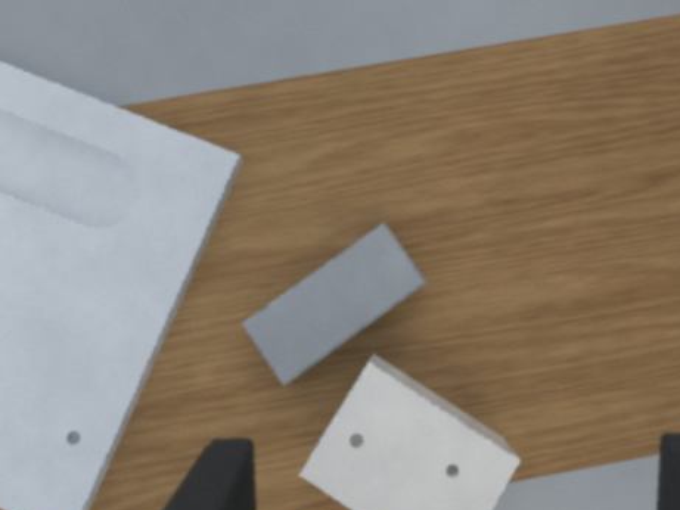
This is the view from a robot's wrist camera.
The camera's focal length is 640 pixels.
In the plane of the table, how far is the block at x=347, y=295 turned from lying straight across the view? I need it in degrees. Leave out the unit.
35
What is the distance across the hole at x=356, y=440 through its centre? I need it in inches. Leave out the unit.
0.2
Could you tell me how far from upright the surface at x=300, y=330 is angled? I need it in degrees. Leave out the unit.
90
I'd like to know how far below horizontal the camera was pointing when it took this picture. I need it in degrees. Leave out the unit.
84
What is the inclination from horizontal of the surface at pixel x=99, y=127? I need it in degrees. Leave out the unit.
0
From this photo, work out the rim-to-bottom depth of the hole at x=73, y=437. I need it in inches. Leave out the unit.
0.2
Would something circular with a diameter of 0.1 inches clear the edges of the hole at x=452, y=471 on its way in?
Yes.
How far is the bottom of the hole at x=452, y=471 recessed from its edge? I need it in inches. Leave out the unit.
0.2
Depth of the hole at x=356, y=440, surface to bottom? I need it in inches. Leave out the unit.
0.2
